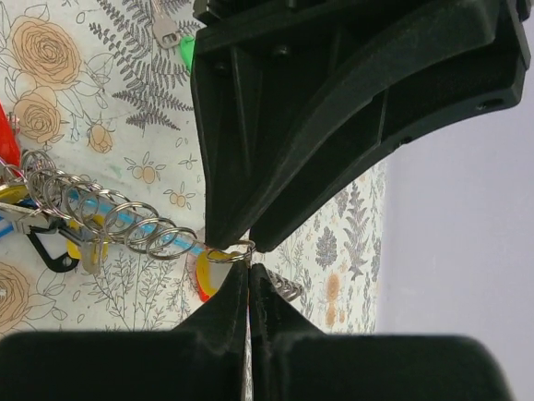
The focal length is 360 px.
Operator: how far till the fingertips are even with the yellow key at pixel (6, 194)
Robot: ~4.8 centimetres
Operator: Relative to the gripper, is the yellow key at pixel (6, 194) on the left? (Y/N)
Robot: Y
